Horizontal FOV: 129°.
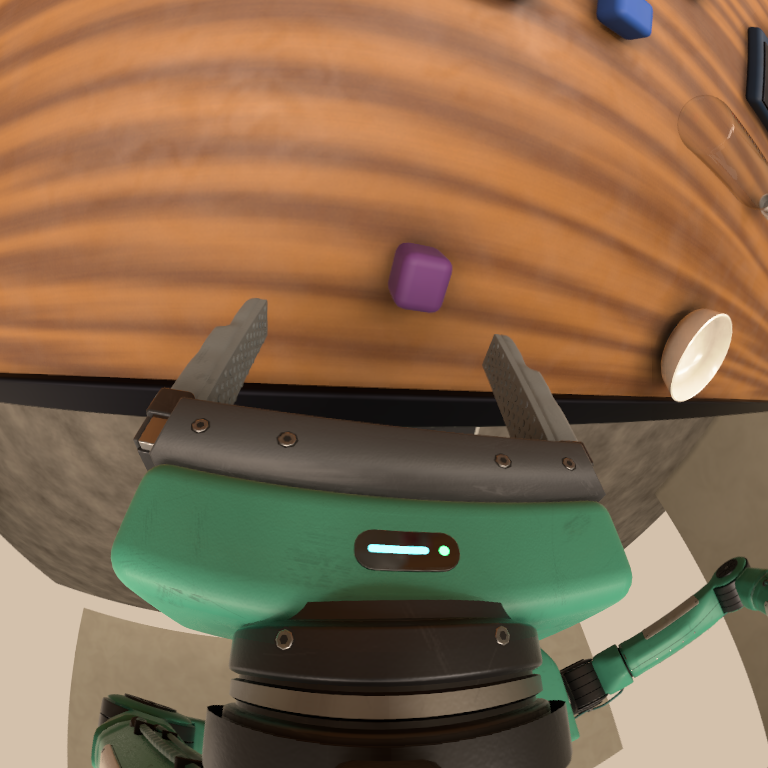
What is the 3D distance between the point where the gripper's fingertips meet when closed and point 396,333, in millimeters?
111

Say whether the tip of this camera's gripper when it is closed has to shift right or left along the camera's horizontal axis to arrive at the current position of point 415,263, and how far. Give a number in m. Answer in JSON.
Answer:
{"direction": "right", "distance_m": 0.021}

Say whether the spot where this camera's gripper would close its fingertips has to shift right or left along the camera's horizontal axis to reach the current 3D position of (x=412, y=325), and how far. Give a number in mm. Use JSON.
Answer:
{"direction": "right", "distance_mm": 24}

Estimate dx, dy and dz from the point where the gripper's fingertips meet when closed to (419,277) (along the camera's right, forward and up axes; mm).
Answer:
(23, 41, 41)

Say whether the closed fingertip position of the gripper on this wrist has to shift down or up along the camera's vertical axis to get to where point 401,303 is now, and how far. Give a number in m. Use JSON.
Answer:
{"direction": "up", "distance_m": 0.027}

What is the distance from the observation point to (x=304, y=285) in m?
0.237

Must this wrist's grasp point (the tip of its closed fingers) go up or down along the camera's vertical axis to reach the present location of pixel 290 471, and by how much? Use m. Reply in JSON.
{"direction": "down", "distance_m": 0.043}

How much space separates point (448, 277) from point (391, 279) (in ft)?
0.134

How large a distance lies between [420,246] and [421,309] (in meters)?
0.044

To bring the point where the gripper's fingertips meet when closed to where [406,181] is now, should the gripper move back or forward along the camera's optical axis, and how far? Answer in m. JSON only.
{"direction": "forward", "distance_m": 0.038}

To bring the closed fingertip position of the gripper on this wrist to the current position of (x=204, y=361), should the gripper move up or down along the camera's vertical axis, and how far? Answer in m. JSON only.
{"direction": "down", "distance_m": 0.017}

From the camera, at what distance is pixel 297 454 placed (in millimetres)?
69

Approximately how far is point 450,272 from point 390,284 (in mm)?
44

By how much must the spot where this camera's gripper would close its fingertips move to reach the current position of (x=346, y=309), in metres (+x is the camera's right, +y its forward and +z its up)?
(-0.027, 0.091, 0.031)

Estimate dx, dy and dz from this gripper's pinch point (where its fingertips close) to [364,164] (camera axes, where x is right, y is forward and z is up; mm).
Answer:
(-11, 27, 118)

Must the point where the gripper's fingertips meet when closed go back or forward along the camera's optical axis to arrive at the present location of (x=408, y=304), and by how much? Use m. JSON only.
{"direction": "forward", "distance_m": 0.052}

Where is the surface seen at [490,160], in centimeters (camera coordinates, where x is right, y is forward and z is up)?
(7.5, 19.6, 15.6)

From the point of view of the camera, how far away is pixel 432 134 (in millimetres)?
182

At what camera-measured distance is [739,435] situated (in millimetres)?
1817

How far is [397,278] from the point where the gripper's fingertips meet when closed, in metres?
0.066
